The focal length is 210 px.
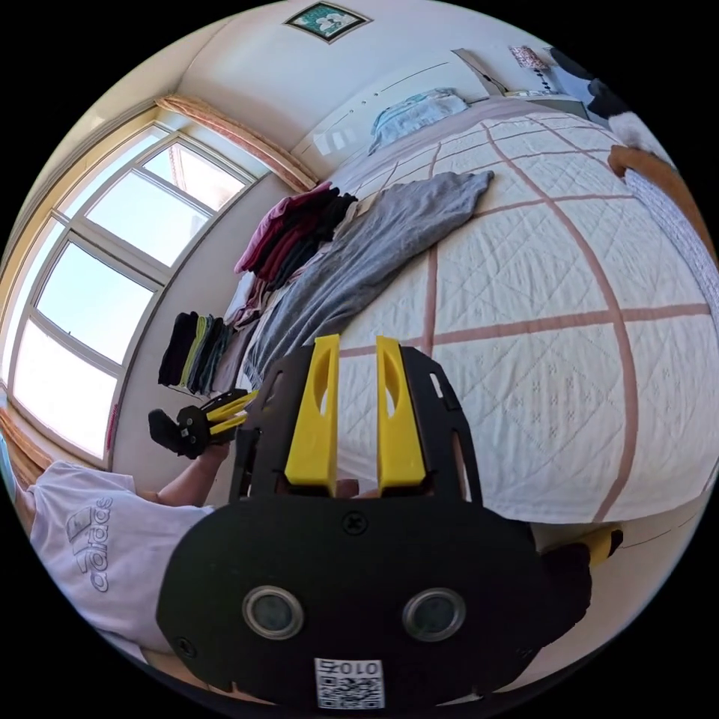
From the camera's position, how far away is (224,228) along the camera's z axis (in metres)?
1.444

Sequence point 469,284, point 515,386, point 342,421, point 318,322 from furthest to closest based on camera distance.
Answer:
point 318,322 > point 342,421 > point 469,284 > point 515,386

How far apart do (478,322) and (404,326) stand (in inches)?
4.21

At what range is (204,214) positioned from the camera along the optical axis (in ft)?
4.770

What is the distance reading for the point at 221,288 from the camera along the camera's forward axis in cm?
148.0

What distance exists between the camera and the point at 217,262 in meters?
1.440

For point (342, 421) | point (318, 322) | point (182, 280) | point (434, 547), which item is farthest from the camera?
point (182, 280)

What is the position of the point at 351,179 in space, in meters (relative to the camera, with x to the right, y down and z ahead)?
(-0.062, -1.258, 1.076)

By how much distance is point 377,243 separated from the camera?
405 mm

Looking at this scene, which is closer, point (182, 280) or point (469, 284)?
point (469, 284)

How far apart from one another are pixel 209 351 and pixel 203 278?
33.41 inches

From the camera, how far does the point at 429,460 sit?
64mm

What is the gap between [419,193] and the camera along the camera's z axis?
39.5 cm

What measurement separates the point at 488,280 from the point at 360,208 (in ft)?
2.171

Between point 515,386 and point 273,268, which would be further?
point 273,268

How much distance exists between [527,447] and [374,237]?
1.559 ft

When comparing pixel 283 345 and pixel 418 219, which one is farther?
pixel 283 345

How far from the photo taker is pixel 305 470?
0.200 ft

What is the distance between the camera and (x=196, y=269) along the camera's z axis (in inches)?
51.81

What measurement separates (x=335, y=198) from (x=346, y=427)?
2.519 feet

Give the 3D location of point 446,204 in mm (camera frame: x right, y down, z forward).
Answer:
(170, -320, 321)

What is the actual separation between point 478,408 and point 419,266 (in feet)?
0.818

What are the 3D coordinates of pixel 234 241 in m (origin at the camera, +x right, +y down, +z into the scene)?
(-1.176, -1.157, 1.528)
